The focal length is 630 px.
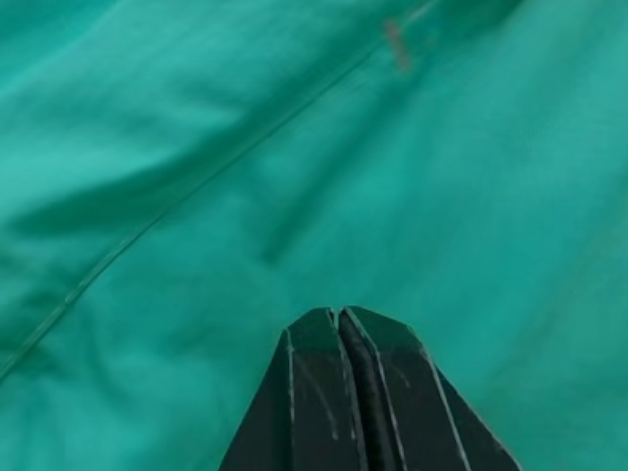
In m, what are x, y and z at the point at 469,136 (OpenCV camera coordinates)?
(0.025, -0.016, 0.103)

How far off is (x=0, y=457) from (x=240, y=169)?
5.2cm

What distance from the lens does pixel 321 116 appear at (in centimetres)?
9.9

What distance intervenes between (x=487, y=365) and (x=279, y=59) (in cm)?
5.5

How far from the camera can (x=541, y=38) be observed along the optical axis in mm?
108

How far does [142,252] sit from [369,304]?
0.035 m

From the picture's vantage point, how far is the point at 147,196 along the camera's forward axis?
90 millimetres

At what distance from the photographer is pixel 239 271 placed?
0.093 meters

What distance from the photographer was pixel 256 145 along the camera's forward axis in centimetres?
9.6

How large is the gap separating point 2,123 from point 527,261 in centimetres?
8.1

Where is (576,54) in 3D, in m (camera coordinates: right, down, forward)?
(0.042, -0.029, 0.107)

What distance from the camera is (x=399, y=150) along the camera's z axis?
10.4 cm

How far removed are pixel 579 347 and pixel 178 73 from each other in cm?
7.1

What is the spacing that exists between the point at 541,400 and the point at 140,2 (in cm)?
8.4

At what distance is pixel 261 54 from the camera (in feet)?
0.310

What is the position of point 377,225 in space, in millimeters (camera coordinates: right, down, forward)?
(10, -2, 99)

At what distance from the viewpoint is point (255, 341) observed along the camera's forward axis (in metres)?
0.092

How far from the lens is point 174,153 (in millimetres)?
91
